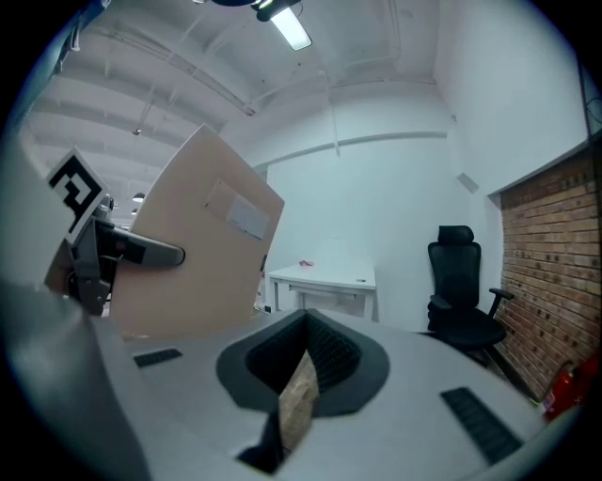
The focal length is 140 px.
[INFO] depth of point <408, 123>: 3.5 feet
[INFO] true distance point <368, 243> to point <383, 316>: 2.5 feet
[INFO] lens-to-point <339, 139> distance: 4.6 feet
[INFO] point <368, 243> camera distance: 4.3 feet
[INFO] point-to-point distance point <360, 137>–point <397, 262>: 4.5 feet
